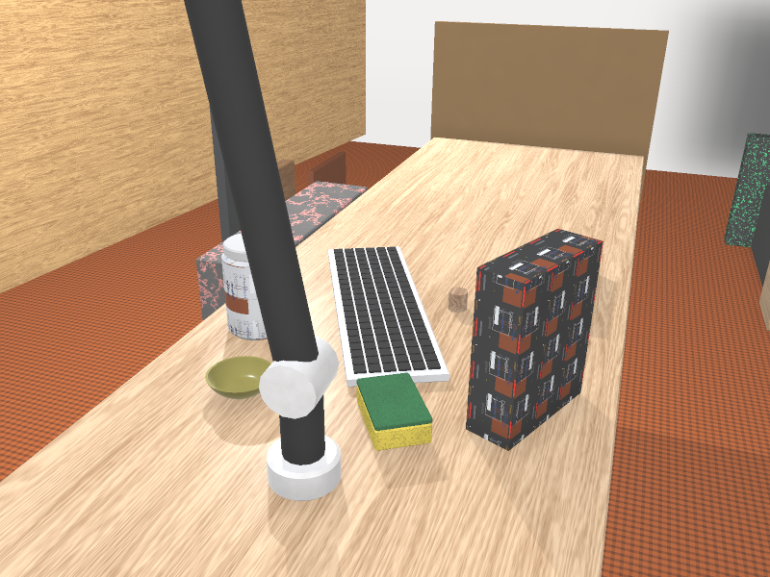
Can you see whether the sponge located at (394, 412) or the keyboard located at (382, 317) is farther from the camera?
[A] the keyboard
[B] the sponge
[A]
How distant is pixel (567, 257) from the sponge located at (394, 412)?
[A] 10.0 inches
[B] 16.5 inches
[A]
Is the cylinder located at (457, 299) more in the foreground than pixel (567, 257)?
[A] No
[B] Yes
[A]
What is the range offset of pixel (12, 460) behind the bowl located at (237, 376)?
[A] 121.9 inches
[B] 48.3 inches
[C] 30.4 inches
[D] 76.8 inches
[B]
